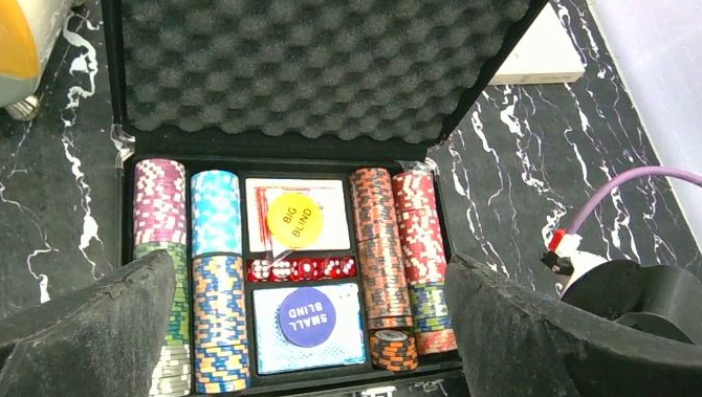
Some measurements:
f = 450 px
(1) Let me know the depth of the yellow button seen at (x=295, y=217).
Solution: 38.4cm
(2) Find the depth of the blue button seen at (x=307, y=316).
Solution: 35.8cm
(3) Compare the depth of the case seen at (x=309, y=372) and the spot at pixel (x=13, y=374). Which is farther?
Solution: The case seen at (x=309, y=372)
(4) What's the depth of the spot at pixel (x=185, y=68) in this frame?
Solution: 31.9cm
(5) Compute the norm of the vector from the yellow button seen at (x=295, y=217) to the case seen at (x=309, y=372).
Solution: 12.6cm
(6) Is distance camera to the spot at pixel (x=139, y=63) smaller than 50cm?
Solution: Yep
